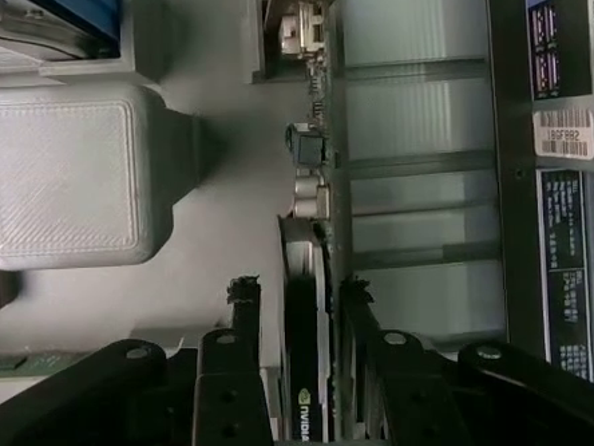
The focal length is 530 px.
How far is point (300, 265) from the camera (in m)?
0.14
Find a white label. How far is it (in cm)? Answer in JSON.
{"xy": [562, 131], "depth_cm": 19.1}
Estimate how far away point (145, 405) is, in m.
0.09
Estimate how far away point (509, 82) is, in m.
0.21
